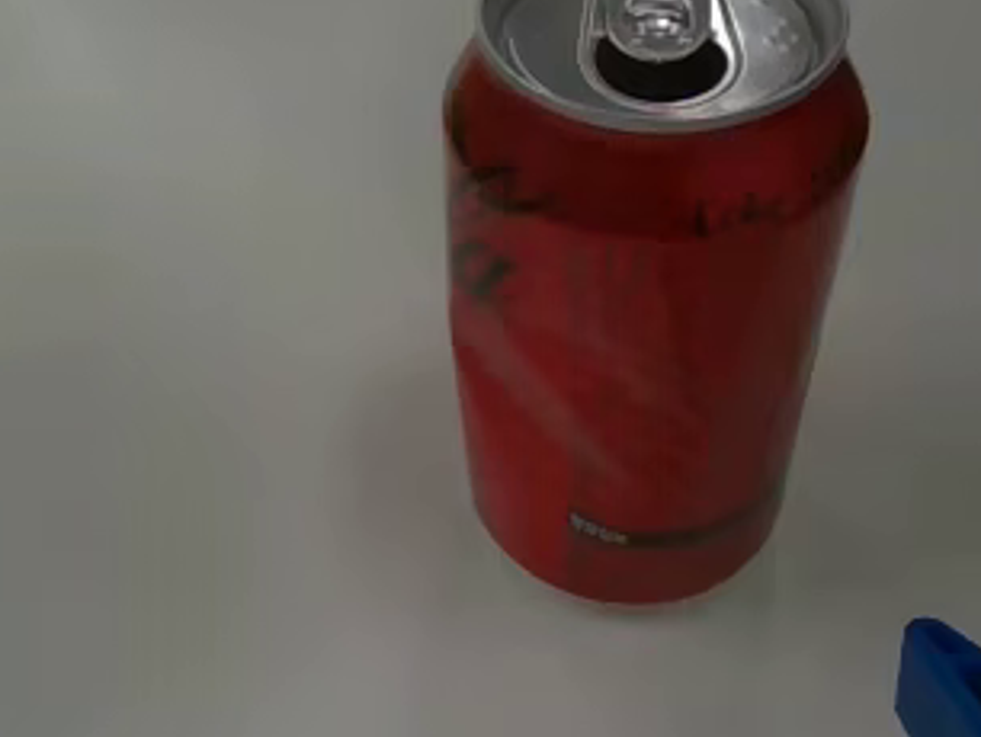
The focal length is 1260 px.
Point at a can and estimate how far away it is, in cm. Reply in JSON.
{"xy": [655, 280], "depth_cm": 18.5}
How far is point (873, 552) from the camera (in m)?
0.26
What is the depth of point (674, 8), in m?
0.19
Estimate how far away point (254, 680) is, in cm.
25.0
